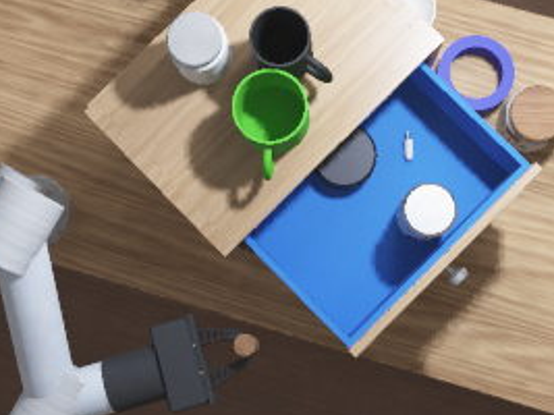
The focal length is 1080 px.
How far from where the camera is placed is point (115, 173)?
1616 millimetres

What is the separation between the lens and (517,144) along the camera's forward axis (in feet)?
5.027

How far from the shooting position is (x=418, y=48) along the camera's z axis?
50.71 inches

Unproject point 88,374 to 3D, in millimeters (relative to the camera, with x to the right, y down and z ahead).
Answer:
(-226, 199, 1311)

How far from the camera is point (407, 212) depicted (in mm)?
1298

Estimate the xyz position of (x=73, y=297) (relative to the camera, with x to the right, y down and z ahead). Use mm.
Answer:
(-429, 189, 2299)

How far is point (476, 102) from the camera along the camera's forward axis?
1.546 metres

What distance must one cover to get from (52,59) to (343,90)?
549 millimetres

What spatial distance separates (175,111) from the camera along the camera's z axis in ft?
4.260

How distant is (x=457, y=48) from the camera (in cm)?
155.4

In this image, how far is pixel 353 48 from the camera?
1292mm

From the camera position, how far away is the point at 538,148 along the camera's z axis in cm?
154.5

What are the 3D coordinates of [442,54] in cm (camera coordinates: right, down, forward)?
(23.9, -22.0, 155.4)

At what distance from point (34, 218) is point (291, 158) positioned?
1.004ft
